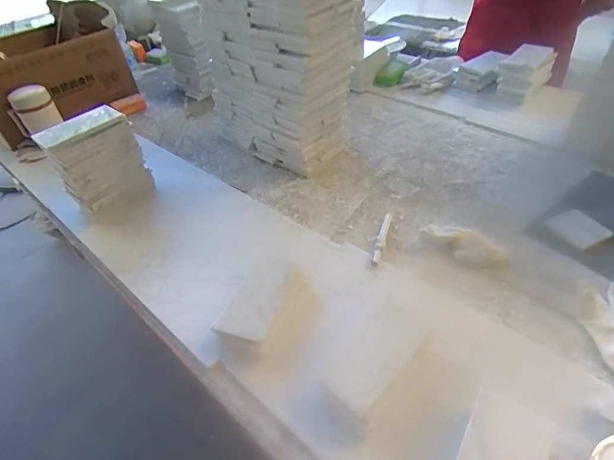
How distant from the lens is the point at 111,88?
3.662 ft

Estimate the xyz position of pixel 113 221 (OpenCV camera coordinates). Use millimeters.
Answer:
(-418, -17, 823)

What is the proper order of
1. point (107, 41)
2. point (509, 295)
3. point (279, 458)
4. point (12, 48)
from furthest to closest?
point (107, 41) → point (12, 48) → point (509, 295) → point (279, 458)

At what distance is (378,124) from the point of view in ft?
3.348

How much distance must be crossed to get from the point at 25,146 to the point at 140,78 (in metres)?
0.455

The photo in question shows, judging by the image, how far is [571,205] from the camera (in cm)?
72.3

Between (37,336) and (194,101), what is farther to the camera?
(37,336)

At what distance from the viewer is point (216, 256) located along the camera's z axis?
72.1 cm

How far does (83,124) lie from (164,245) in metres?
0.275

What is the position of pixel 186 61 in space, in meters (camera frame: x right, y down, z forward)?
(-0.365, -0.510, 1.158)

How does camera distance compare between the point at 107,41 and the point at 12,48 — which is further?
the point at 107,41

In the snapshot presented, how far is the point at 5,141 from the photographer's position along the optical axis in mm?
1066

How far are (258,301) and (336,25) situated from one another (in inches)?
20.95

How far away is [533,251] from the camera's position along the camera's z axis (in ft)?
2.164

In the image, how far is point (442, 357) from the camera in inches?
20.47

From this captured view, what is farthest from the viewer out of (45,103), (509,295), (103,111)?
(45,103)

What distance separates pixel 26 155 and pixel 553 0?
4.997 feet

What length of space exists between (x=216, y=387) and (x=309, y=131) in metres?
0.543

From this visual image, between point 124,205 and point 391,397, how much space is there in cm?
69.3

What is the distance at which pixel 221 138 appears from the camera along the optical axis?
1042 mm

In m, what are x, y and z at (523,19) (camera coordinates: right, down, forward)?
(0.646, -0.629, 1.138)

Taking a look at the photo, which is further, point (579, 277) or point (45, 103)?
point (45, 103)

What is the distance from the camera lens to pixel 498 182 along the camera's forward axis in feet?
2.664
